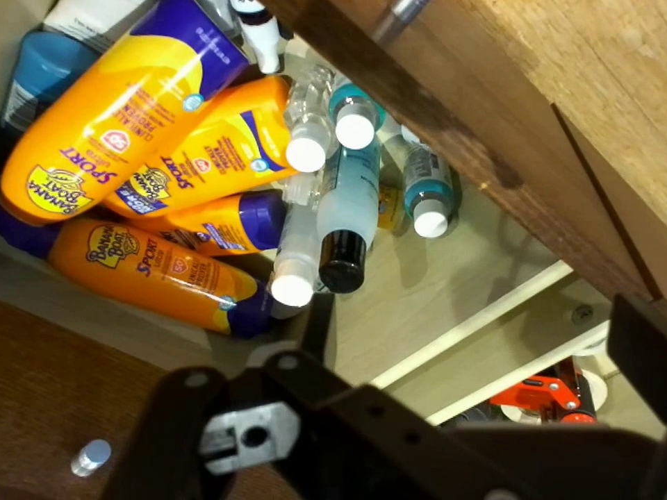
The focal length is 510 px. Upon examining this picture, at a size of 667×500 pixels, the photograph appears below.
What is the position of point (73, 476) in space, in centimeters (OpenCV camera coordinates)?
(-11.8, 10.4, 24.5)

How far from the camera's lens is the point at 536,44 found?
3.387ft

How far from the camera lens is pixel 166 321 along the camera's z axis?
44.3 centimetres

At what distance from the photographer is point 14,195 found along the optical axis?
1.044ft

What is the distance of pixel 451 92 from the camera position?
19.8 cm

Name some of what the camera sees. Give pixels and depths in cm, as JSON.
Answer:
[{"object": "white bottle", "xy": [352, 193], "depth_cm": 31.6}]

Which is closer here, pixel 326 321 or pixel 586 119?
pixel 326 321

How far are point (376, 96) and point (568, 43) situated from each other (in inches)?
40.79

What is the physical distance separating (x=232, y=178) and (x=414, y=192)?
13.2cm

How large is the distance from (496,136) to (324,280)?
128mm

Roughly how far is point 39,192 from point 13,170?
0.018 m

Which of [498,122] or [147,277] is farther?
[147,277]

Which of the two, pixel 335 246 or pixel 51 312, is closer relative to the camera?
pixel 335 246

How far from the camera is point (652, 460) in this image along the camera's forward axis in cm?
7.3

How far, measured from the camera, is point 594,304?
0.300 metres

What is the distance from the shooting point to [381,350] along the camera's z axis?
1.142 feet

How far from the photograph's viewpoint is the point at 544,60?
3.451ft

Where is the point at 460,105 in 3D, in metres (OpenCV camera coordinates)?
(0.050, -0.057, 0.197)
